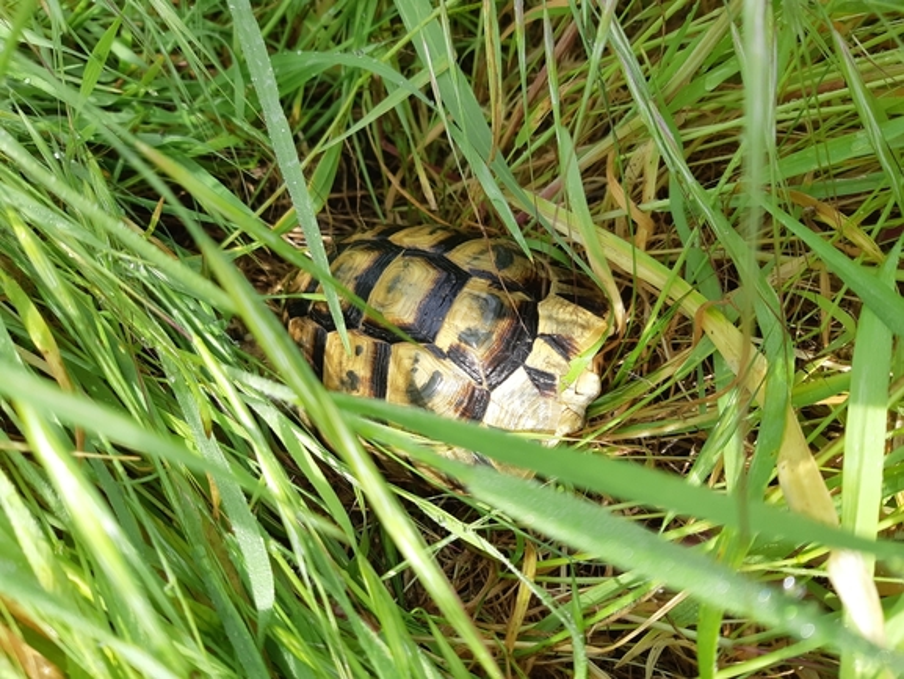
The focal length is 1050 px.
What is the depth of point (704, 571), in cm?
28.9
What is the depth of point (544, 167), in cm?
52.8
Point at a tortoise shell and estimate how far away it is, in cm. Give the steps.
Pixel: (456, 330)
Edges: (287, 292), (597, 364)
Size in pixels = √((597 - 287)² + (364 - 292)²) = 318 px
True size ≈ 15.5 cm
Depth = focal length × true size / size in pixels = 1050 × 15.5 / 318 = 51.2 cm
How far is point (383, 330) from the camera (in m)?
0.510
